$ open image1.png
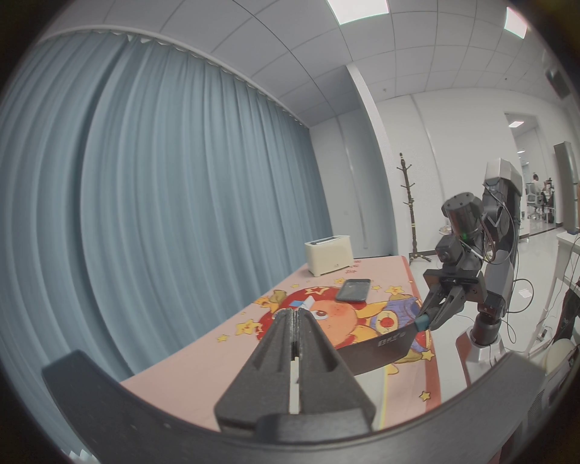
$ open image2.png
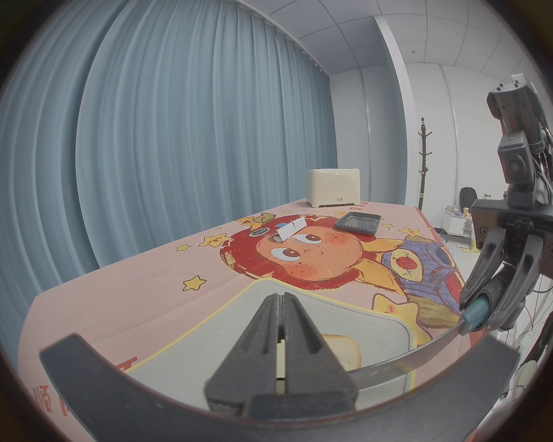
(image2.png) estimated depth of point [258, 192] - 1.26 meters.
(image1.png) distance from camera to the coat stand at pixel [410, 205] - 2.09 meters.
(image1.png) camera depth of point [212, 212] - 1.01 meters.
